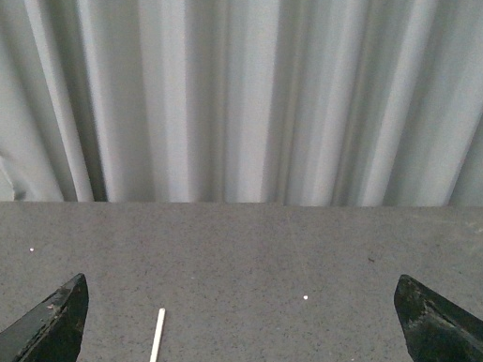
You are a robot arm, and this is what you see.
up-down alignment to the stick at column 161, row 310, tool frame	down: 0.28 m
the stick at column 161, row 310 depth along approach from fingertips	0.26 m
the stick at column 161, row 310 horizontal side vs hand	left
